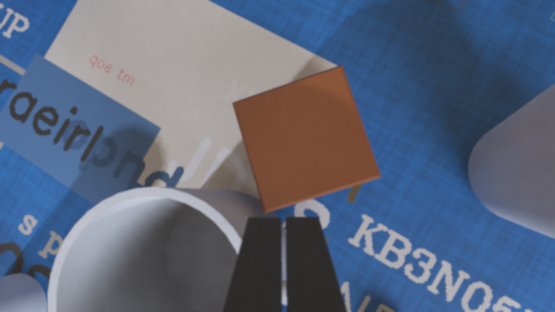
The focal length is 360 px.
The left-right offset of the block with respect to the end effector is 1 cm to the right.
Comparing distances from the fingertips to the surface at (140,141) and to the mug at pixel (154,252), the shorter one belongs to the mug at pixel (154,252).
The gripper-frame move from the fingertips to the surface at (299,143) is 1 cm to the right, 1 cm up and 5 cm forward.
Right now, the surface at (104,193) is 15 cm from the gripper tips.
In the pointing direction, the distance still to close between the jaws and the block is 5 cm.
